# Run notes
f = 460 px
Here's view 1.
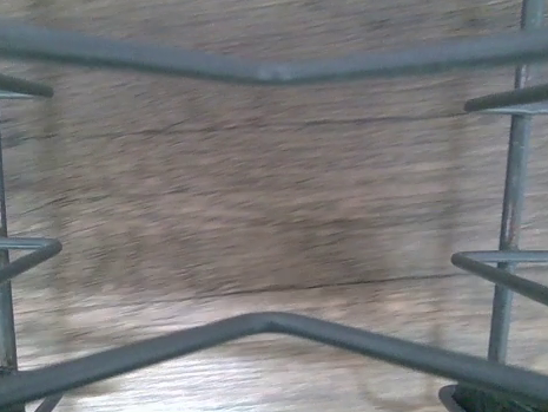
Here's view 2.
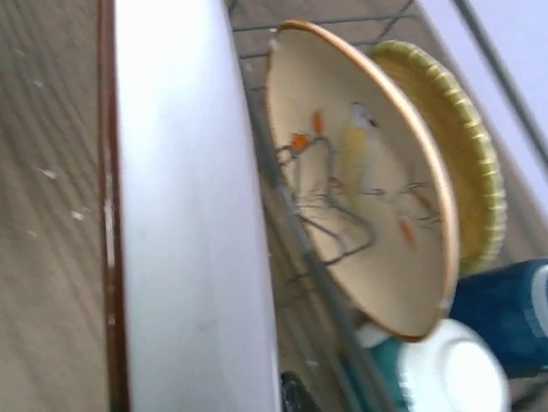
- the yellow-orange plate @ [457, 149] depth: 29.0 centimeters.
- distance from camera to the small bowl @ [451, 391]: 29.4 centimeters.
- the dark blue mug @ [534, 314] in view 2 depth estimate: 33.2 centimeters.
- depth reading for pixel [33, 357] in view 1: 11.3 centimeters.
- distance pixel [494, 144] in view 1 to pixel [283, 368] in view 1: 7.6 centimeters.
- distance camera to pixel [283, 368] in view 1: 11.8 centimeters.
